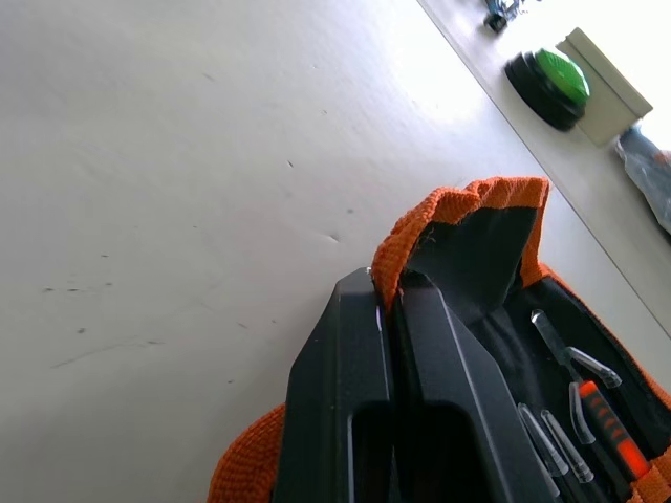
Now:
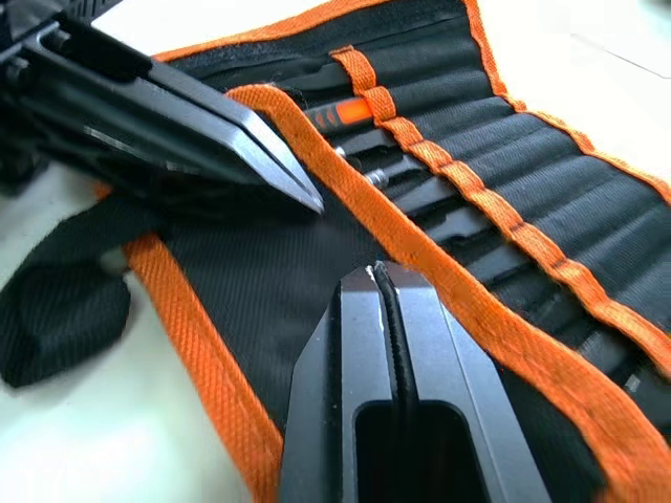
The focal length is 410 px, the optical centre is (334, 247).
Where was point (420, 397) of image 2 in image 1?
on the gripper
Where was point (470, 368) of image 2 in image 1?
on the gripper
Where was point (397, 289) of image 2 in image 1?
on the gripper
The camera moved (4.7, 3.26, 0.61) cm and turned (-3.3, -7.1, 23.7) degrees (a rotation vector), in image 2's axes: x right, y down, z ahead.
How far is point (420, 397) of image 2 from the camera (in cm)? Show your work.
Match in image 1: it moves with the camera, so can't triangulate
Depth by eye ≈ 5.8 cm
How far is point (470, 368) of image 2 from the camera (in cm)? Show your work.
Match in image 1: it moves with the camera, so can't triangulate
Depth by eye ≈ 6.2 cm
